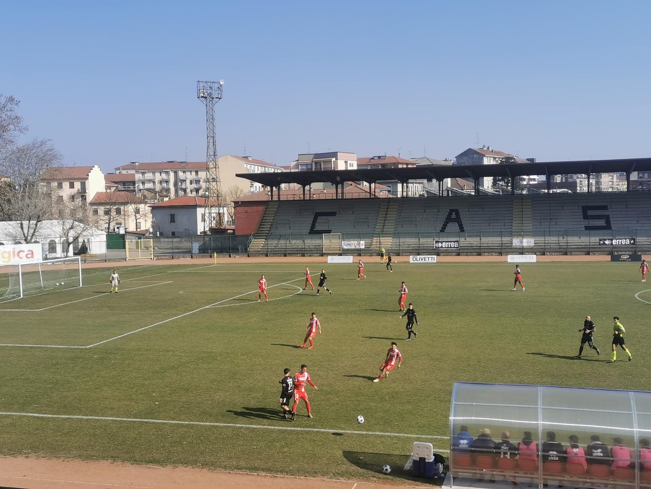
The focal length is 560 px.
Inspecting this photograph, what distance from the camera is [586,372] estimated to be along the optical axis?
758 inches

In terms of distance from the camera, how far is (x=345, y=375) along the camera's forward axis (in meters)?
20.0

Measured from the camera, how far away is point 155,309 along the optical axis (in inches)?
1356

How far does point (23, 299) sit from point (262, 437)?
3266 centimetres

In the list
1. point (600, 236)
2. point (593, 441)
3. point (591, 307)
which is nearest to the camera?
point (593, 441)

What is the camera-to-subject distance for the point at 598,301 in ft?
106

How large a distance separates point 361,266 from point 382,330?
19931 millimetres

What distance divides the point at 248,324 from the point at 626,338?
17.4m

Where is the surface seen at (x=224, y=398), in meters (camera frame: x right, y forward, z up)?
(-3.21, 17.95, -4.91)

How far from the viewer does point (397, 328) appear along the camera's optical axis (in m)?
27.0

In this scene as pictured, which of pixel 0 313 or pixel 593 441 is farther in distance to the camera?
pixel 0 313

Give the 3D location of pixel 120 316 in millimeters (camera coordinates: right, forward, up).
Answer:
(-11771, 32438, -4137)

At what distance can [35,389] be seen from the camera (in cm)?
1941

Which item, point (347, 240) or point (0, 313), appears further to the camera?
point (347, 240)

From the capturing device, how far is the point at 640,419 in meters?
10.8

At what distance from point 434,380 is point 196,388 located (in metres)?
8.03

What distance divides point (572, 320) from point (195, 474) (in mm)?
21112

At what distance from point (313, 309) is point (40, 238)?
5659 centimetres

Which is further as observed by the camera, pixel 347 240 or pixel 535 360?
pixel 347 240

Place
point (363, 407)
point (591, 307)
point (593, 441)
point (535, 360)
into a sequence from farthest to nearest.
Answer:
point (591, 307), point (535, 360), point (363, 407), point (593, 441)

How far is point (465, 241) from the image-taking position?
6538 centimetres

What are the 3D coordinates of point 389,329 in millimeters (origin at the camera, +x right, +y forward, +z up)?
(3073, 26984, -4064)

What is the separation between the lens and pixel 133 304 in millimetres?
36438
